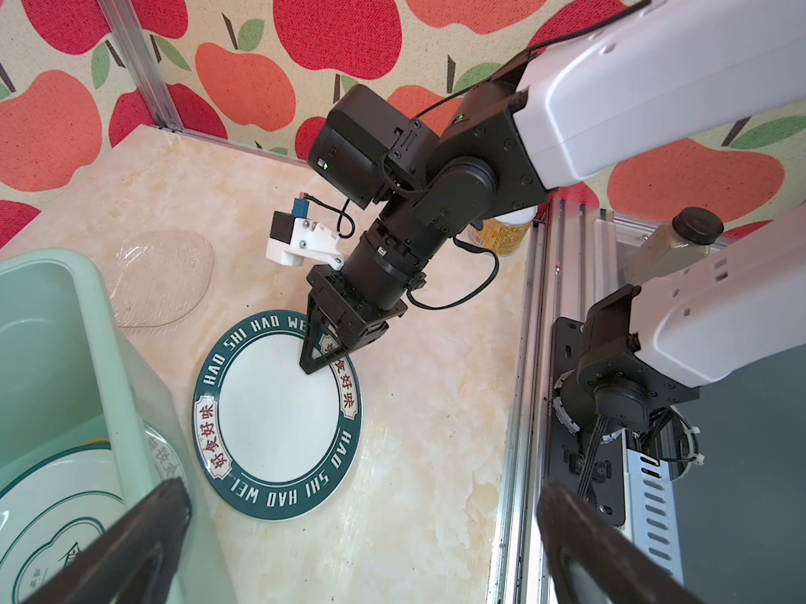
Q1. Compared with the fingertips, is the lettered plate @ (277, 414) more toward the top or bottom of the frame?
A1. Top

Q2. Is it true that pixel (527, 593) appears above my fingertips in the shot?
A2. No

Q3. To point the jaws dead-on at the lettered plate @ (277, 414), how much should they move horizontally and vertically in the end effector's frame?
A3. Left by 3.3 inches / down by 7.7 inches

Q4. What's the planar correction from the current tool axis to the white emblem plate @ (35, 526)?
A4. Left by 10.8 inches / down by 8.6 inches

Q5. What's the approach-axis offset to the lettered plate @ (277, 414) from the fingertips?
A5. ~8.9 inches

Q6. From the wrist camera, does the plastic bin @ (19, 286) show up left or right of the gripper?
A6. Left

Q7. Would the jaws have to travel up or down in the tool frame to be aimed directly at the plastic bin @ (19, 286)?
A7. Down

